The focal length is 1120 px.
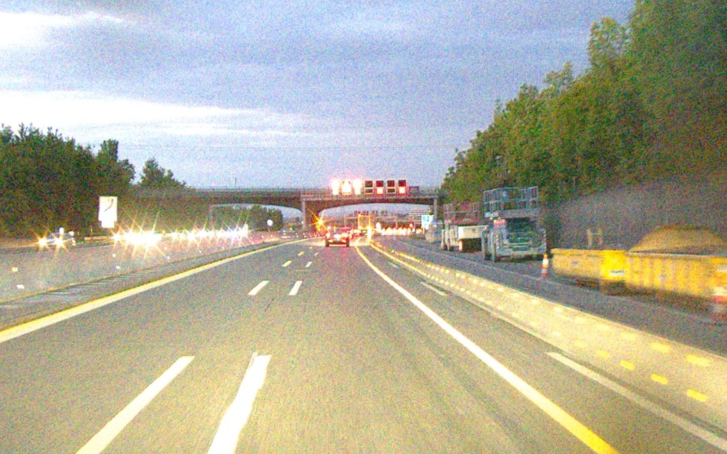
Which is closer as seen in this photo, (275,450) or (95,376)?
(275,450)

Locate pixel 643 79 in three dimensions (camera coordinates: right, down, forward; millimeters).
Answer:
(10027, -5022, 40410)

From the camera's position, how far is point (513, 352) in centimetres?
1370

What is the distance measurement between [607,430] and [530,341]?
20.6 ft

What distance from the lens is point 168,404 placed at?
9.55 metres

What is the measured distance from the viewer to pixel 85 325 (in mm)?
16724

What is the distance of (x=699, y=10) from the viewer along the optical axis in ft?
120

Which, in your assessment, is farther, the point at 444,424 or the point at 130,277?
the point at 130,277

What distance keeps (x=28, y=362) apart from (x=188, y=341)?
284 centimetres

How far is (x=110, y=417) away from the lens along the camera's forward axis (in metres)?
8.76

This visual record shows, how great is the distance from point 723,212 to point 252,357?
20.1m

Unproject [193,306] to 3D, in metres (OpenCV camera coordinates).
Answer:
(-3.17, 1.41, 20.78)

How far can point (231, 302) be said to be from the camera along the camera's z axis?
2181 centimetres

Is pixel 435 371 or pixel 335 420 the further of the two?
pixel 435 371

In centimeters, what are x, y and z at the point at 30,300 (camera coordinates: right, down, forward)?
(-627, 132, 2104)

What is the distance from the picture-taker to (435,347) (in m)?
14.2

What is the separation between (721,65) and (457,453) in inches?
1304

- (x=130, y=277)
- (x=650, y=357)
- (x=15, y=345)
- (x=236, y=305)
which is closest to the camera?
(x=650, y=357)

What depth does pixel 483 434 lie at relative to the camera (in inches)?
329

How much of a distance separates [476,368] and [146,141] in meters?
66.3

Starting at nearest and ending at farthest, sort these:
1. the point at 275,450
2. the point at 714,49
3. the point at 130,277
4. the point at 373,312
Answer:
the point at 275,450 < the point at 373,312 < the point at 130,277 < the point at 714,49

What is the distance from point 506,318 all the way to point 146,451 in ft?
39.2

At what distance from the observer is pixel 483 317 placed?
18.9 metres
